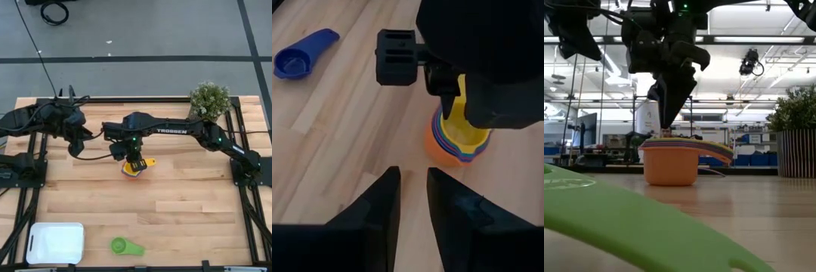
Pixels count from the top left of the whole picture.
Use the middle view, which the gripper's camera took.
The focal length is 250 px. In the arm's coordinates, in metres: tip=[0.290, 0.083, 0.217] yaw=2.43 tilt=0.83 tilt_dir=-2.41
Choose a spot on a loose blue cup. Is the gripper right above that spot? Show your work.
Loose blue cup: pixel (302, 55)
Spot straight below the gripper: (380, 234)
Error right in the image ≈ -0.131 m
Error up in the image ≈ 0.253 m
Image right, in the arm's axes = (cos(yaw), sin(yaw)) = (cos(2.43), sin(2.43)) = (-0.757, 0.653)
Image up, in the arm's axes = (-sin(yaw), cos(yaw)) = (-0.653, -0.757)
Move = error right × image right + error up × image up = -0.131 × (-0.757, 0.653) + 0.253 × (-0.653, -0.757) = (-0.066, -0.277) m
Target = tip + move = (0.290, 0.083) + (-0.066, -0.277) = (0.224, -0.194) m
Distance to move = √((-0.066)² + (-0.277)²) = 0.285 m
Lined up (within 0.02 m)? 0.285 ≥ 0.02, so no
